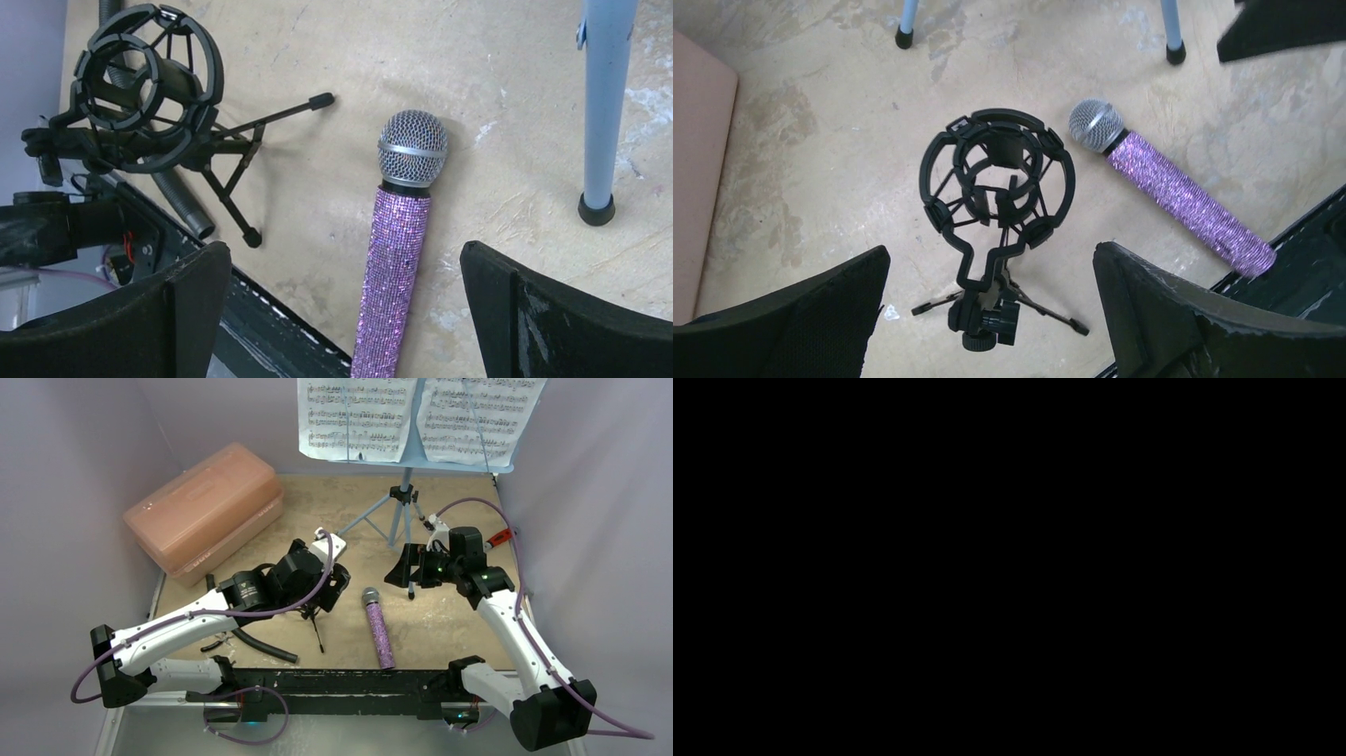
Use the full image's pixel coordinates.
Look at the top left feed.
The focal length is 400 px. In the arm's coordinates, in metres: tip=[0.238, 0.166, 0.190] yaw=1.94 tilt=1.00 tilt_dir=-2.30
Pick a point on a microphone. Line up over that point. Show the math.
Microphone: pixel (398, 256)
Where the gripper would land: (483, 217)
Error right in the image ≈ -0.052 m
Error up in the image ≈ -0.029 m
Image right, in the arm's axes = (cos(yaw), sin(yaw)) = (cos(1.94), sin(1.94)) = (-0.361, 0.933)
Image up, in the arm's axes = (-sin(yaw), cos(yaw)) = (-0.933, -0.361)
Move = error right × image right + error up × image up = -0.052 × (-0.361, 0.933) + (-0.029) × (-0.933, -0.361) = (0.046, -0.038) m
New position = tip + move = (0.238, 0.166) + (0.046, -0.038) = (0.284, 0.128) m
Distance to move = √(0.046² + (-0.038)²) = 0.060 m
Lined up to begin with (within 0.02 m)? 0.060 ≥ 0.02, so no
